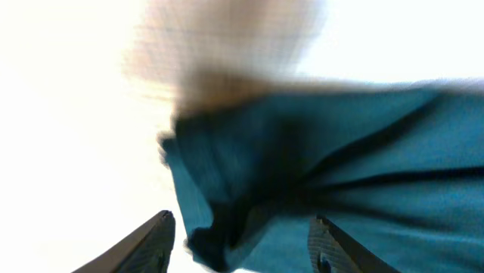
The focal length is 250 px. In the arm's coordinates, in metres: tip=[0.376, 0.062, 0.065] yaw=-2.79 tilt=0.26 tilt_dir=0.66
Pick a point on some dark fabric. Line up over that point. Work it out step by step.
Dark fabric: at (367, 159)
Going straight down, the gripper lands at: (270, 132)
Error right in the image ~ 0.061 m
Error up in the image ~ -0.011 m
Image right, in the arm's axes = (cos(yaw), sin(yaw)) = (cos(-2.79), sin(-2.79)) = (-0.939, -0.344)
Image up, in the arm's axes = (-sin(yaw), cos(yaw)) = (0.344, -0.939)
Move = error right * image right + error up * image up = 0.061 * (-0.939, -0.344) + (-0.011) * (0.344, -0.939) = (-0.061, -0.011) m
Target = tip + move = (0.376, 0.062) + (-0.061, -0.011) = (0.315, 0.051) m
Distance to move = sqrt((-0.061)**2 + (-0.011)**2) = 0.062 m
Lined up before moving (within 0.02 m)? 0.062 >= 0.02, so no
